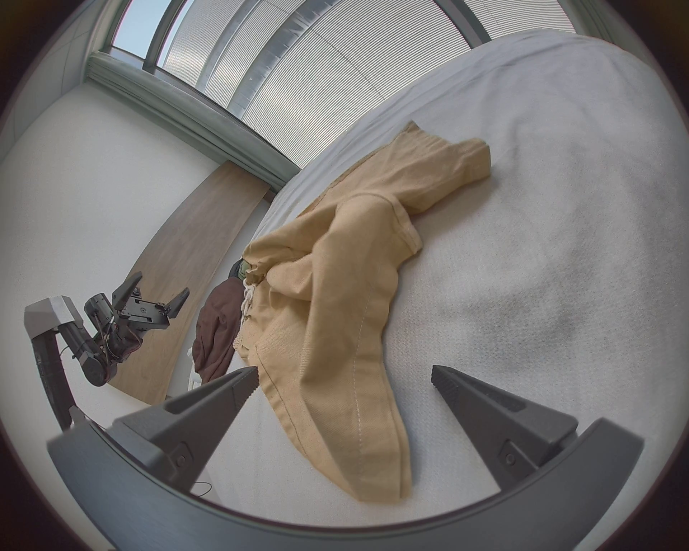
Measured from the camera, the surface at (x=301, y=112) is 89.1 centimetres away.
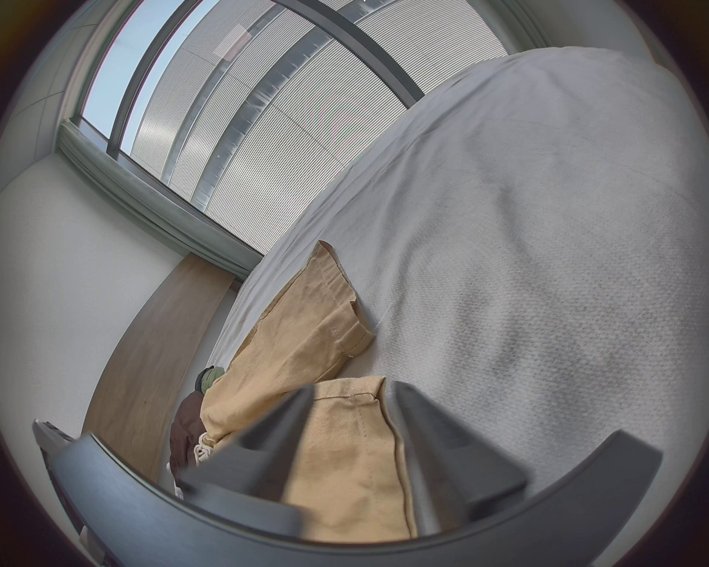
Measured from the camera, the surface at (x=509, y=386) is 6.1 centimetres away.
